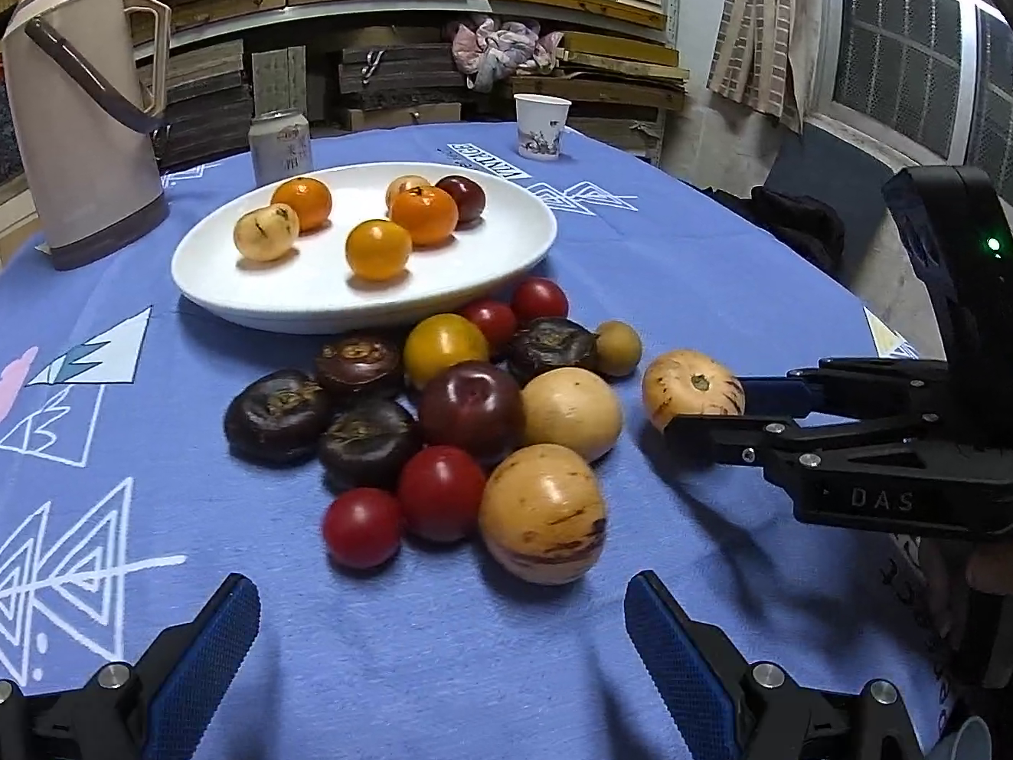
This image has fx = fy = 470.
Operator: In standard image pixel coordinates, would the check x(the paper cup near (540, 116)) > x(the small red tomato near (362, 524)) pass?
Options: yes | no
Robot: yes
Operator: If a background remover erased everything farther away than the nearer of the small red tomato near (362, 524) and the paper cup, would the small red tomato near (362, 524) survive?
Options: no | yes
Robot: yes
Operator: Using a camera frame where z increases straight out from the lens, is the z value of the paper cup smaller than that of the small red tomato near (362, 524)?
Options: yes | no
Robot: no
Operator: Reading the image line by line, starting at the top like a page of text, which of the yellow-orange tomato near (379, 247) or the small red tomato near (362, 524) comes earlier?
Options: the yellow-orange tomato | the small red tomato
Robot: the yellow-orange tomato
Operator: If this photo were rotated 90 degrees clockwise, would the small red tomato near (362, 524) be below or above the paper cup?
Options: above | below
Robot: above
